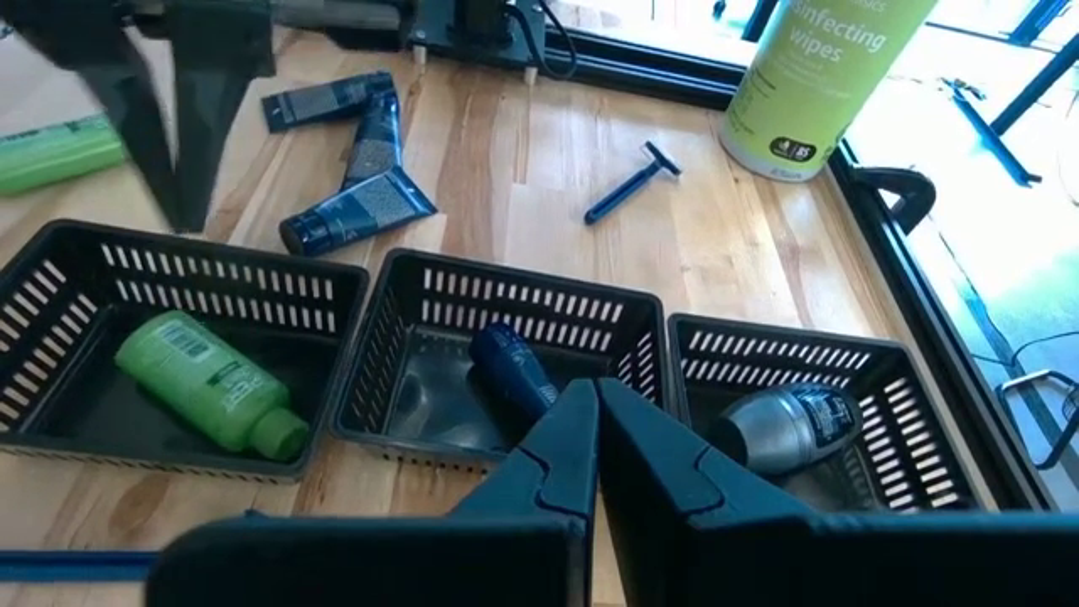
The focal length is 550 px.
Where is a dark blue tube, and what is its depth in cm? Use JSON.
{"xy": [508, 363], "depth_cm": 29.0}
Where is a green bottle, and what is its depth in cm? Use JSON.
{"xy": [181, 363], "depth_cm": 25.7}
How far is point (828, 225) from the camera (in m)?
0.48
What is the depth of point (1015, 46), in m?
3.44
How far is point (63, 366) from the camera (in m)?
0.27
